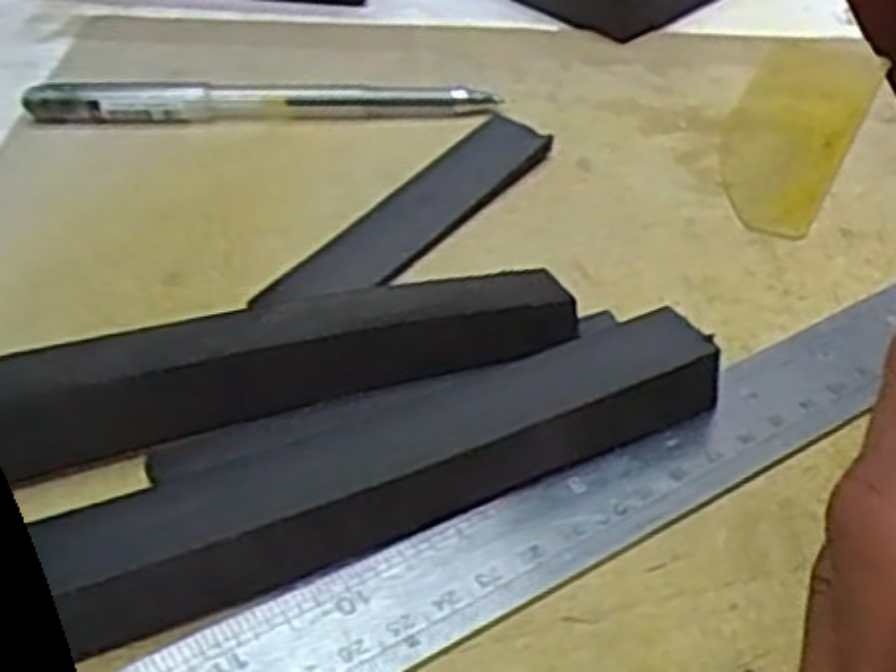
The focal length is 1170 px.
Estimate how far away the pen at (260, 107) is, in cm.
37.7
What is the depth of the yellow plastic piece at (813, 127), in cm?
38.7
